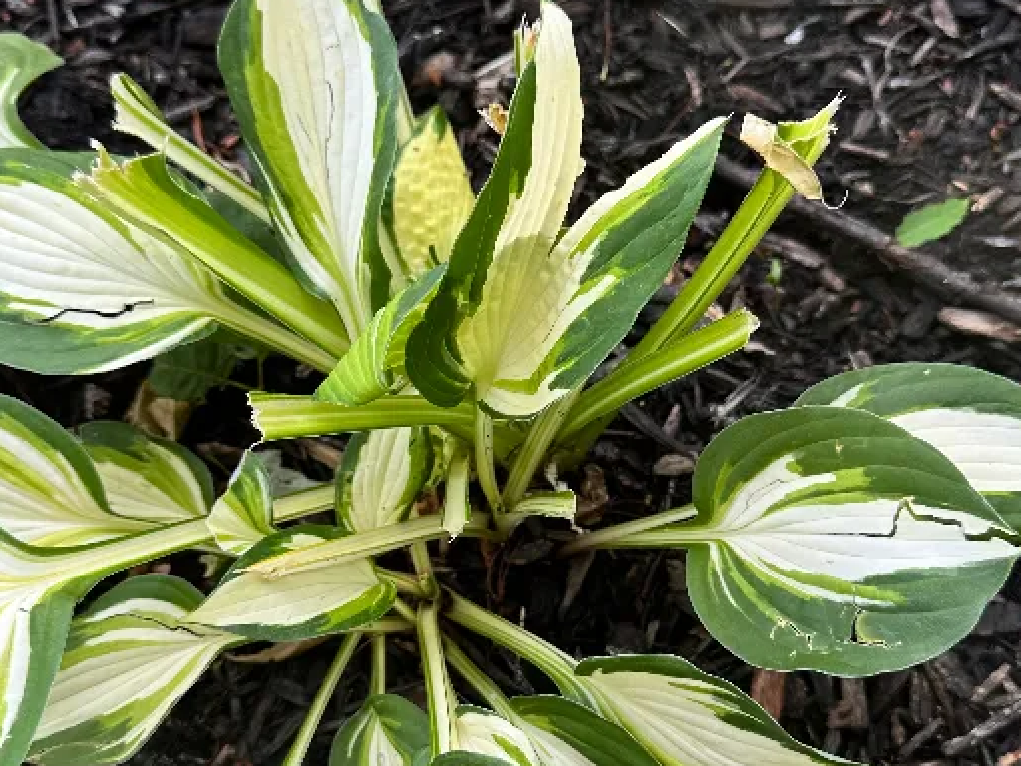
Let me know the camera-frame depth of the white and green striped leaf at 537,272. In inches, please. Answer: 19.0 inches
